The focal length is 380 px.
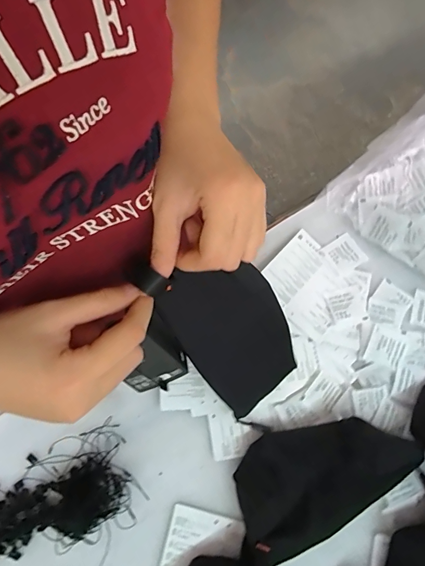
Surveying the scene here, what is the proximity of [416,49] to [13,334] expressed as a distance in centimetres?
179.5

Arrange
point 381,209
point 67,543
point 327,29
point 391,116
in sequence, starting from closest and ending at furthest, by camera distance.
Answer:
point 67,543, point 381,209, point 391,116, point 327,29

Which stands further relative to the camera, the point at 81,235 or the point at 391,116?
the point at 391,116

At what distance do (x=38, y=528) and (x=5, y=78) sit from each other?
0.393 meters

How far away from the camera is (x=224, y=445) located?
38.5cm

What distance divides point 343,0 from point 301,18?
186 mm

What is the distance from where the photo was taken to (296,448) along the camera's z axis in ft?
1.212

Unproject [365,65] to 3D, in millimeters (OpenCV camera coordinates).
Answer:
(579, -820, 1433)

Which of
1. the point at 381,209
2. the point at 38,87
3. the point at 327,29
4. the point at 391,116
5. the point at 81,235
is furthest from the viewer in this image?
the point at 327,29

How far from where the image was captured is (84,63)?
0.558 ft

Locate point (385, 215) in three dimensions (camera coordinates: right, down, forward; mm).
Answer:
(190, -74, 415)

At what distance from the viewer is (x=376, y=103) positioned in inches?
54.03

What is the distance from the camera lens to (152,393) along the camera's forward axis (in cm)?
40.0

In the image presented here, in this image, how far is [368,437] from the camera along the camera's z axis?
1.151 feet

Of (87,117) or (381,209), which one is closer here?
(87,117)

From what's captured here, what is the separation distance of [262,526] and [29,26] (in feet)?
1.304

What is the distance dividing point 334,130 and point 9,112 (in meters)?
1.358

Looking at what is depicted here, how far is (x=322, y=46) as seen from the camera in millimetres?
1469

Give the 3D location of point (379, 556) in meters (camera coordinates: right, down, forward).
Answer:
(0.162, 0.266, 0.360)

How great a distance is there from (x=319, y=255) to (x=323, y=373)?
0.133 m

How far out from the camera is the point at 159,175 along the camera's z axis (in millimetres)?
238

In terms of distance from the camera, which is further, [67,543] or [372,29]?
[372,29]

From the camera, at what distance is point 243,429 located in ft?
1.267
